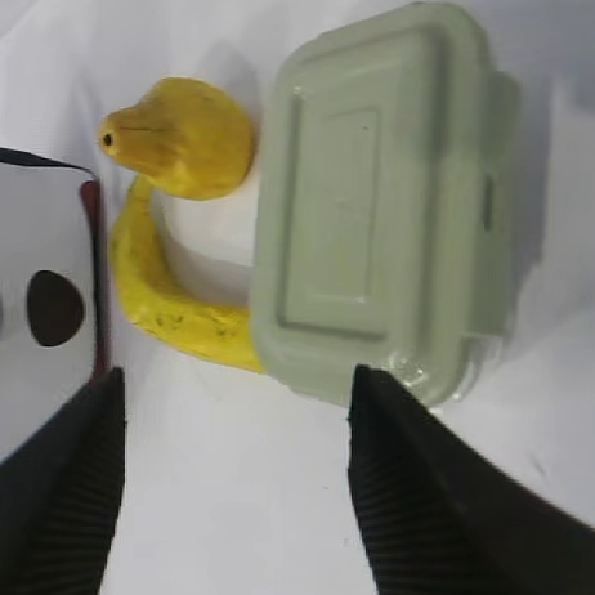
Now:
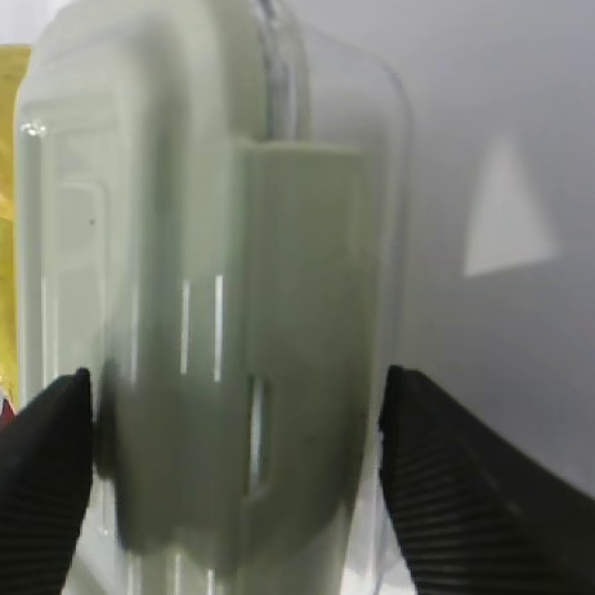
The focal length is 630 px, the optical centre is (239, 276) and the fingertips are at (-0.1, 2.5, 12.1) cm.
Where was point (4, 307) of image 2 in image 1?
[139, 268]
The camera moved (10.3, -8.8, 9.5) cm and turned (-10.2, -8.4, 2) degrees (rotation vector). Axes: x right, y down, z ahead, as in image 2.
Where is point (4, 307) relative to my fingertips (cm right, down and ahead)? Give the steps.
Same point in image 1: (139, 268)
Lens distortion: small
Without the rotation = (139, 268) rotated by (10.2, 8.4, -2) degrees = (229, 157)
Disparity in x = 229 - 4 = 225 px
Pixels from centre = 229 - 239 = -10 px
Depth = (focal length · move right - pixels from centre · move ahead) / disparity = (630 · 10.3 - (-10) · 9.5) / 225 = (6489 - (-95)) / 225 = 6584 / 225 = 29.3 cm
Right of the camera = (x - centre x) · depth / focal length = (4 - 239) · 29.3 / 630 = -10.9 cm
Down from the camera = (y - centre y) · depth / focal length = (307 - 276) · 29.3 / 630 = 1.4 cm
Offset = (right, down, depth) - fingertips = (-10.9, 1.4, 29.3) - (-0.1, 2.5, 12.1) = (-10.8, -1.1, 17.2) cm
If I closed now, would that point be between the fingertips? no
